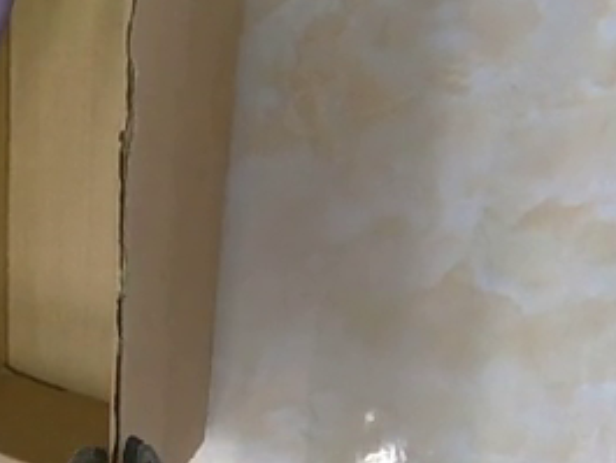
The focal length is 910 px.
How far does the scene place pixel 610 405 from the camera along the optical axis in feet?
0.96

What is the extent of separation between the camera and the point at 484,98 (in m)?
0.29

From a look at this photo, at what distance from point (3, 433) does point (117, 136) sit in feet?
0.37

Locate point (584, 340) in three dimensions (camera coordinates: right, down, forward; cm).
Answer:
(8.2, 3.4, 29.2)

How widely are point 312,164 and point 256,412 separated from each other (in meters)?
0.09

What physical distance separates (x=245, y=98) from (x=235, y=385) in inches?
3.92

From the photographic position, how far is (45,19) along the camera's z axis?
313mm

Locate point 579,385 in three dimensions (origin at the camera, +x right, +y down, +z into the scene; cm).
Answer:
(8.2, 4.8, 29.3)

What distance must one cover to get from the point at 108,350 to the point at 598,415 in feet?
0.55

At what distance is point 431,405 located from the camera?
0.31 meters

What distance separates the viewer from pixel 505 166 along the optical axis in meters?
0.29

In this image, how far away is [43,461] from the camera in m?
0.29

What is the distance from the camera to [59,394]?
0.34m

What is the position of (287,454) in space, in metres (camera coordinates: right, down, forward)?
(-0.007, 0.079, 0.321)

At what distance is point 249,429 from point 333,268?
0.216 feet

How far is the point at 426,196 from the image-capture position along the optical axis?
301mm

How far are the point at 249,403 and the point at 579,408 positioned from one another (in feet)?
0.35

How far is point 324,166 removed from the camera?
12.16 inches
